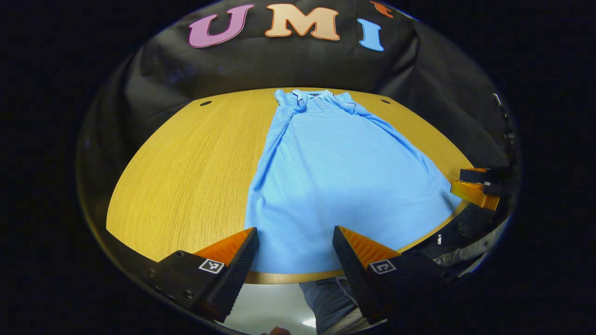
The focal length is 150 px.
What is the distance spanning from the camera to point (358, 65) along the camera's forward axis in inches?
20.28

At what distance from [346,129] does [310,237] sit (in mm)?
262

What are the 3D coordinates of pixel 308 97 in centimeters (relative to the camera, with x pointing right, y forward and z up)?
(3.5, 46.5, 28.9)

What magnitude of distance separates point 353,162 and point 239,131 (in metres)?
0.243

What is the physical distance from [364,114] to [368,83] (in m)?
0.444

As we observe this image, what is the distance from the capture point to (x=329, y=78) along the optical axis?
22.67 inches

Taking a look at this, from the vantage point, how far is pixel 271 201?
181 mm

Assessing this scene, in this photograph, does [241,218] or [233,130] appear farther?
[233,130]

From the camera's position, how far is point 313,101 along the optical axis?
435 millimetres

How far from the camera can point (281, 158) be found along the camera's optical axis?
23.5 centimetres

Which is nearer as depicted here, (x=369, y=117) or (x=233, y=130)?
(x=233, y=130)

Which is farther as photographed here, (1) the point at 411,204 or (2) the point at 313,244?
(1) the point at 411,204

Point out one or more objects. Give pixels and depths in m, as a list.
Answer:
- wooden desk (186, 177): 0.201 m

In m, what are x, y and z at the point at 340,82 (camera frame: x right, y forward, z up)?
(0.212, 0.597, 0.493)

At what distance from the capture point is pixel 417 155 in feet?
0.805

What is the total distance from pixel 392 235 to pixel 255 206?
0.180 m

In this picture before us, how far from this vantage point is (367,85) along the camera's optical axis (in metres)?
0.598

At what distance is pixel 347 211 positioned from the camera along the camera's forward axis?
0.171 metres
